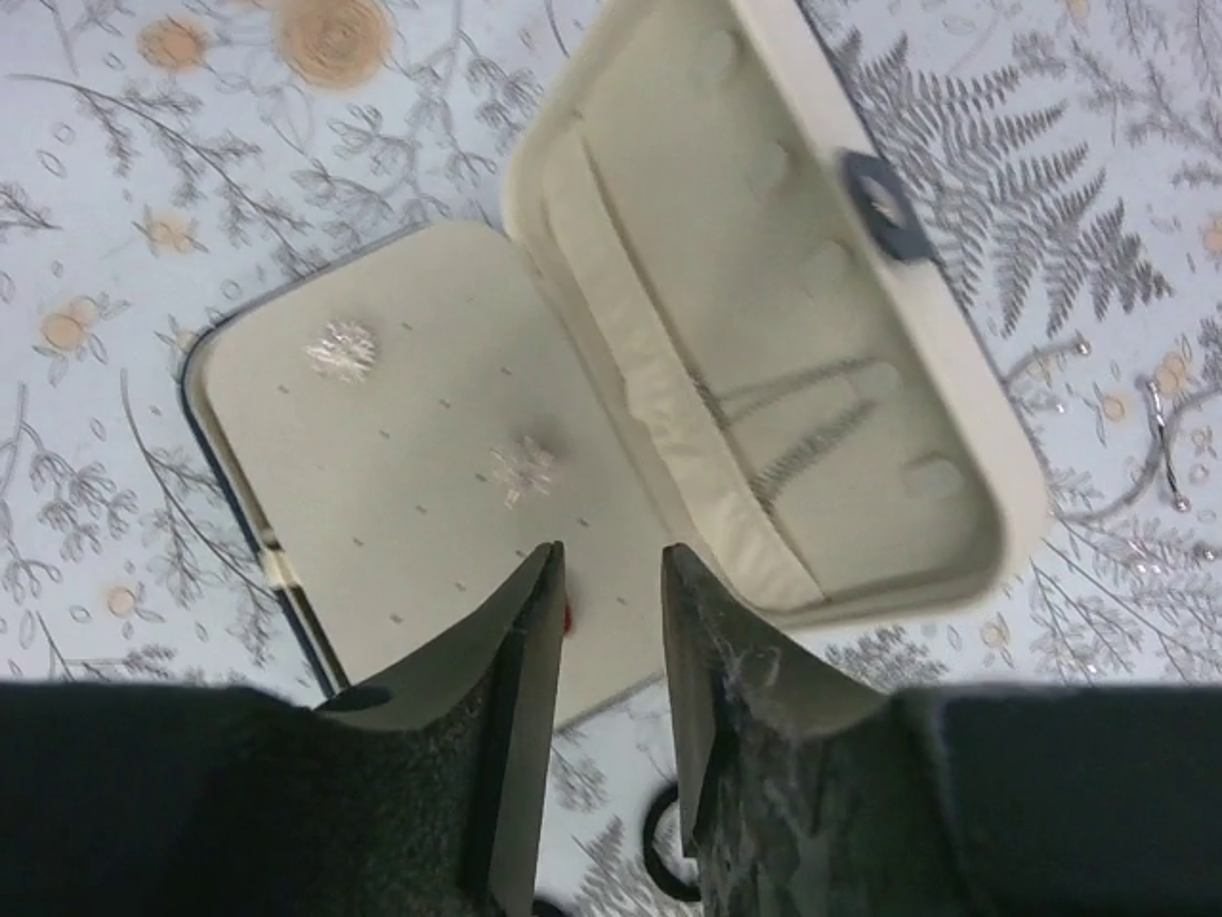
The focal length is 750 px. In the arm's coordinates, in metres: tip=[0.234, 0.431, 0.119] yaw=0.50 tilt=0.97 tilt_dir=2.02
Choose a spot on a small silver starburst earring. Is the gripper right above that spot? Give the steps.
Small silver starburst earring: pixel (340, 354)
Spot straight below the gripper: (600, 553)
Gap right in the picture ≈ -0.077 m
Gap up in the picture ≈ 0.059 m
Picture right, in the arm's axes = (cos(yaw), sin(yaw)) = (cos(0.50), sin(0.50)) = (0.878, 0.479)
Picture up, in the arm's axes = (-sin(yaw), cos(yaw)) = (-0.479, 0.878)
Move = gap right · picture right + gap up · picture up = -0.077 · (0.878, 0.479) + 0.059 · (-0.479, 0.878) = (-0.096, 0.015) m
New position = tip + move = (0.234, 0.431) + (-0.096, 0.015) = (0.138, 0.446) m
Length of the move = √((-0.096)² + 0.015²) = 0.097 m
Lined up (within 0.02 m)? 0.097 ≥ 0.02, so no
